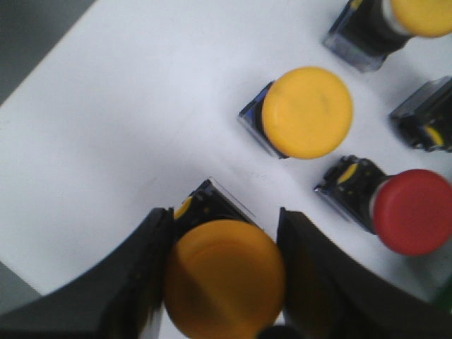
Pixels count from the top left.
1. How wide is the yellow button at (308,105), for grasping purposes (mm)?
38
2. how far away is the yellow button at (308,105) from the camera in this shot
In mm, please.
144
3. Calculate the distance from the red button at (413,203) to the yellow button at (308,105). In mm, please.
62
